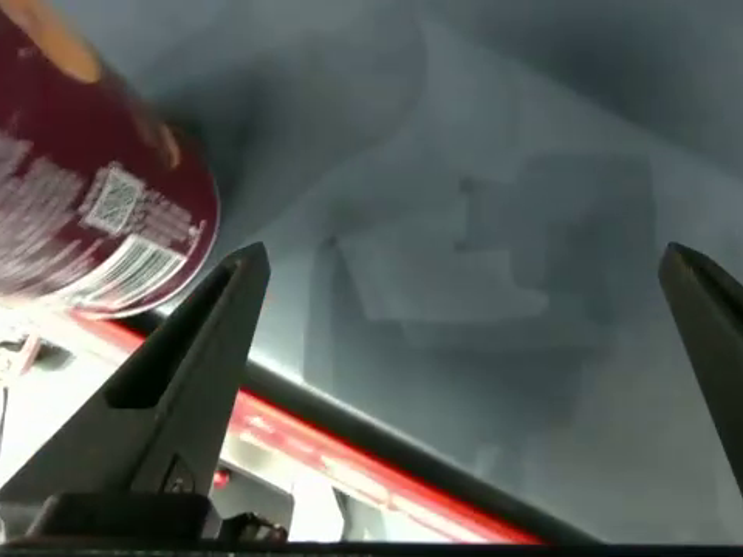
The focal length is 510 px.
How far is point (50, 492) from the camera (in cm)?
6.5
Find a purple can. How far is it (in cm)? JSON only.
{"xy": [54, 184], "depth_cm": 9.2}
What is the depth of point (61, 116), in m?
0.089
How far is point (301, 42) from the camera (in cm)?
17.9
